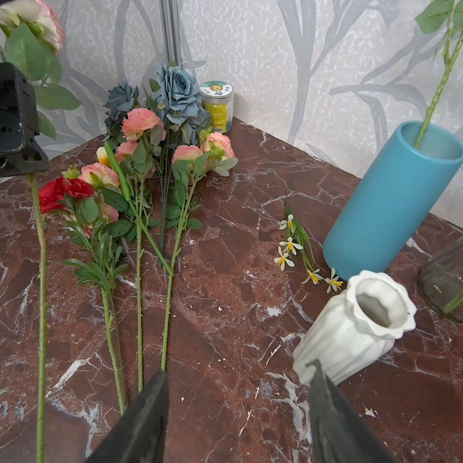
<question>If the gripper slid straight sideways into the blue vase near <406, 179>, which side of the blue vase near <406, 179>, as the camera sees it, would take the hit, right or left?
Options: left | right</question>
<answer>left</answer>
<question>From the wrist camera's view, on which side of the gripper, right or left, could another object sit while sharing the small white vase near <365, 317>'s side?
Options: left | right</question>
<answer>right</answer>
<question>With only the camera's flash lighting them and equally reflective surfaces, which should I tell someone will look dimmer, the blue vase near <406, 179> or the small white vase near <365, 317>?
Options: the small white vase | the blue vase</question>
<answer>the blue vase</answer>
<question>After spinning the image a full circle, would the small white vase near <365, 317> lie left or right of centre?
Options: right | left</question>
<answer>right</answer>
